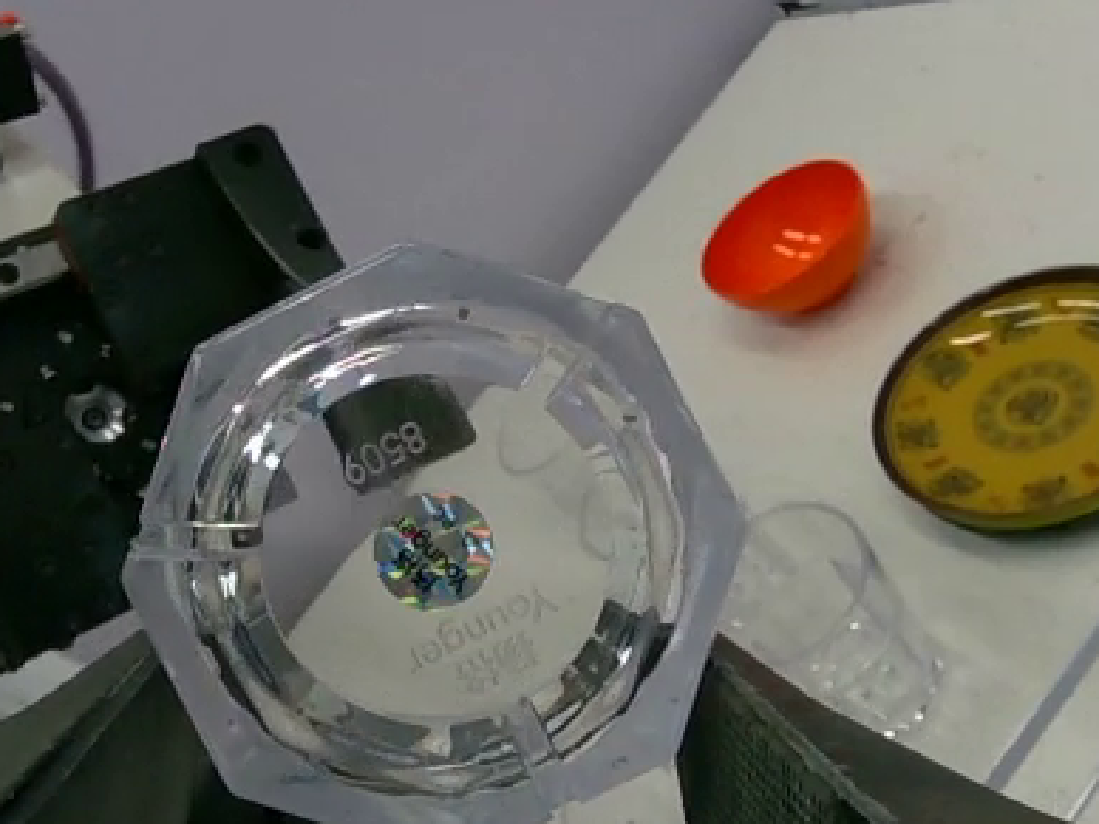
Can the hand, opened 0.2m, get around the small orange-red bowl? yes
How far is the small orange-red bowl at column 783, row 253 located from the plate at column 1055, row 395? about 0.230m
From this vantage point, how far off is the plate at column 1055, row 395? about 0.529m
